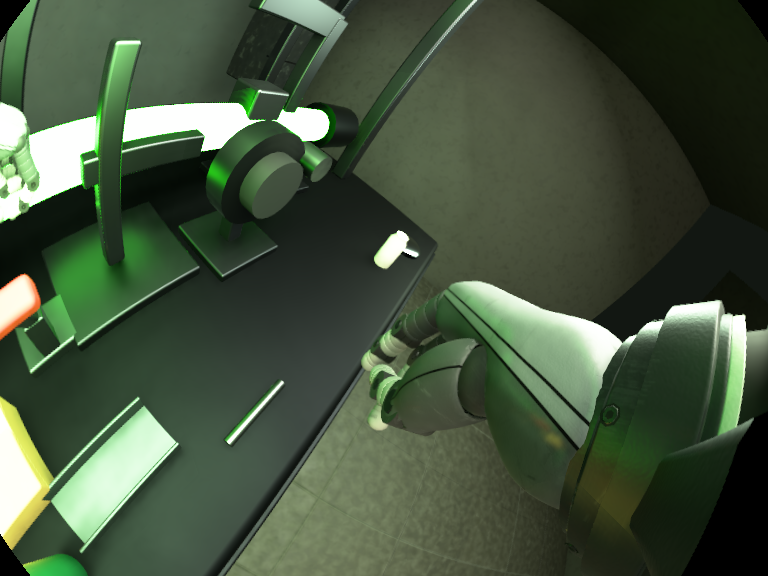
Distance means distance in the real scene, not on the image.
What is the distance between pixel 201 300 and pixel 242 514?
1.106 ft

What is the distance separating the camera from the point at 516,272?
7.016 ft

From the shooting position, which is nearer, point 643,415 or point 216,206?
point 643,415

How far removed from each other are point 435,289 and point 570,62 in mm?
2288

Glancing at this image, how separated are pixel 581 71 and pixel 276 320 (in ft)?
7.99

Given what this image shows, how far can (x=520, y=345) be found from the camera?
0.196 ft

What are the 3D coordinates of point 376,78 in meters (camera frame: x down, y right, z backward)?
(-1.715, -0.061, -1.795)

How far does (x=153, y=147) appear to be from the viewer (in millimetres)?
242

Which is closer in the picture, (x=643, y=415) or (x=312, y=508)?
(x=643, y=415)

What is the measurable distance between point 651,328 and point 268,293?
20.78 inches

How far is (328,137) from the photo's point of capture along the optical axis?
2.376 ft

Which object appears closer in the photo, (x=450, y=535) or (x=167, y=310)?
(x=167, y=310)

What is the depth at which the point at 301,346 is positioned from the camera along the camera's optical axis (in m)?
0.46

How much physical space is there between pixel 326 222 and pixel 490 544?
6.271ft

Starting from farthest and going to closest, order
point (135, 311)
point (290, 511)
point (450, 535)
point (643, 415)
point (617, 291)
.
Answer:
point (617, 291) → point (450, 535) → point (290, 511) → point (135, 311) → point (643, 415)

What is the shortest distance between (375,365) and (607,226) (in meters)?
2.37

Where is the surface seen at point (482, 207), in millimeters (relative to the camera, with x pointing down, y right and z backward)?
(-636, 778, -2014)

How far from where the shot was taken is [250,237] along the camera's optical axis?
519mm

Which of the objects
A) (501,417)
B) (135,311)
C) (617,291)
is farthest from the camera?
(617,291)

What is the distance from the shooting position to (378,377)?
145 millimetres

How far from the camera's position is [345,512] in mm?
891

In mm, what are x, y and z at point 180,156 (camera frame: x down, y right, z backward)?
(-196, -304, -298)

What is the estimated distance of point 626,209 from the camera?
1.51 metres
